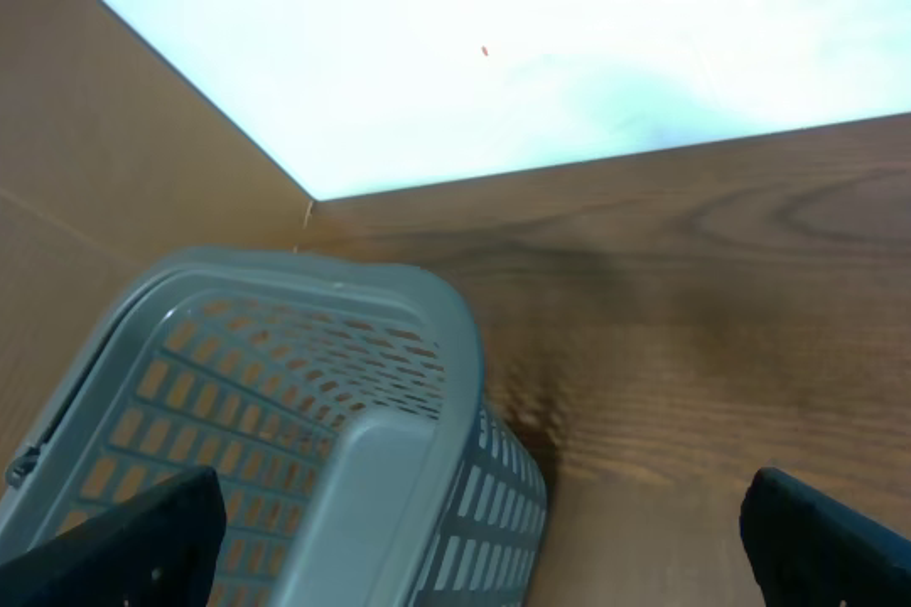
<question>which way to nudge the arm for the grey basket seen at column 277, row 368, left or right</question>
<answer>Hmm, left.</answer>
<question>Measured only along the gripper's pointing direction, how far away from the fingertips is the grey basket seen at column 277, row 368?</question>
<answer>0.327 m.</answer>
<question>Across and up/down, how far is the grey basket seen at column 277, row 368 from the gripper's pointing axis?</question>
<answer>Move 0.172 m to the left and 0.184 m down.</answer>
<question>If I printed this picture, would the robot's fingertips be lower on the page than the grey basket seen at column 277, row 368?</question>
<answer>Yes.</answer>
